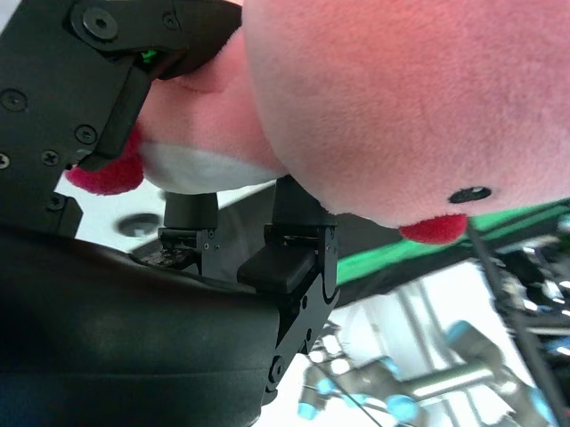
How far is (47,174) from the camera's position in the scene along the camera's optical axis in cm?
6.3

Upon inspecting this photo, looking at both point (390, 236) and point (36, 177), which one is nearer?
point (36, 177)

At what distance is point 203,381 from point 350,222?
58.2cm

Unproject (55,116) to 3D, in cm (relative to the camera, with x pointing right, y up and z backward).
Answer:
(-4.2, 1.8, -6.3)

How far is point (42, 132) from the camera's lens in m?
0.062

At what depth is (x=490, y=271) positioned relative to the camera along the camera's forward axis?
611 mm

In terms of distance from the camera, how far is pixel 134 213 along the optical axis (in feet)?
1.349

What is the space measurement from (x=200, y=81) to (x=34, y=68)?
3.9 centimetres

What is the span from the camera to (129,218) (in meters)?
0.418

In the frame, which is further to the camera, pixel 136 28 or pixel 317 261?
pixel 317 261

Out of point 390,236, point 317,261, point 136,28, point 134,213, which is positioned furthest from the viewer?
point 390,236

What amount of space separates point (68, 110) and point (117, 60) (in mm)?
15

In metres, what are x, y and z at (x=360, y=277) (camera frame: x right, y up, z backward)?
(0.166, -0.141, -0.800)

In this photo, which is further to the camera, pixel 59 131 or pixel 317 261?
pixel 317 261

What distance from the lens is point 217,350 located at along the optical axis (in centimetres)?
7.0

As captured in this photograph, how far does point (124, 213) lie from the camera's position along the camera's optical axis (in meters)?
0.406

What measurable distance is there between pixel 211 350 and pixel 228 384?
10 millimetres

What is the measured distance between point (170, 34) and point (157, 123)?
25 mm

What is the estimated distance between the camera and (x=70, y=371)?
0.170 ft

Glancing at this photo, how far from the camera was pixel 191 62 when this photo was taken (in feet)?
0.286

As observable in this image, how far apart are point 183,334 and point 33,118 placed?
0.047 meters

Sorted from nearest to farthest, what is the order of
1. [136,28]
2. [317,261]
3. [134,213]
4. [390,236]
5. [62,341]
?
[62,341] < [136,28] < [317,261] < [134,213] < [390,236]

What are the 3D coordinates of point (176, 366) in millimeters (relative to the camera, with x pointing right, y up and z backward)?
(-20, -27, -64)
